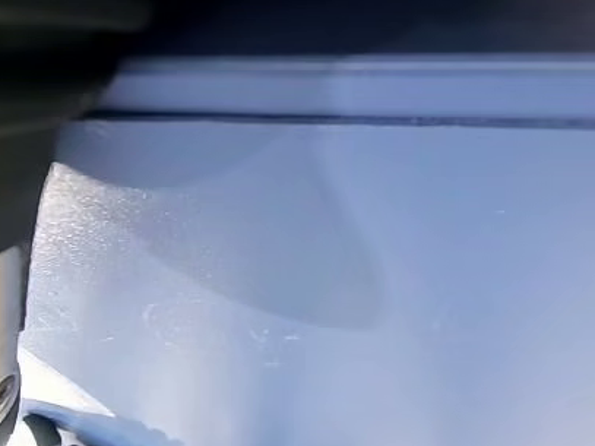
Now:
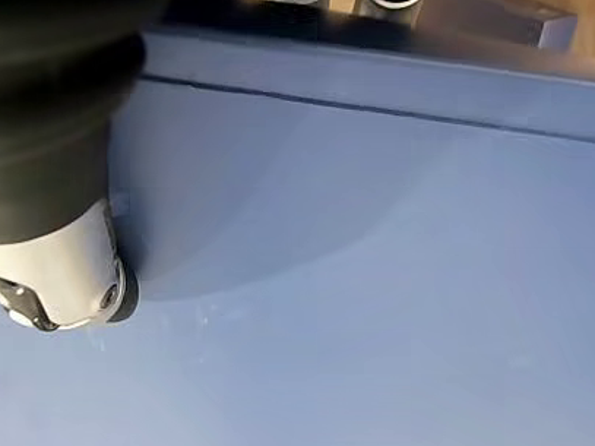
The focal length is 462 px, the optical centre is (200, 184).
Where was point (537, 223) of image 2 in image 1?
out of view
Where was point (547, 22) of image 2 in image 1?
out of view
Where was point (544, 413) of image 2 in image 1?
out of view
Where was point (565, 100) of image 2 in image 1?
out of view
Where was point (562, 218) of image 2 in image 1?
out of view
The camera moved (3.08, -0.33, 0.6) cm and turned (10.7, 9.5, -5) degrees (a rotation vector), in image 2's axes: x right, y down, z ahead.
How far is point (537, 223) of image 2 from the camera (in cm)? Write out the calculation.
Same point in image 1: out of view, so can't triangulate
Depth by eye: about 9.1 cm
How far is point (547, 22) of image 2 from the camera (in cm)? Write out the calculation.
Same point in image 1: out of view, so can't triangulate
Depth by eye: about 43.1 cm
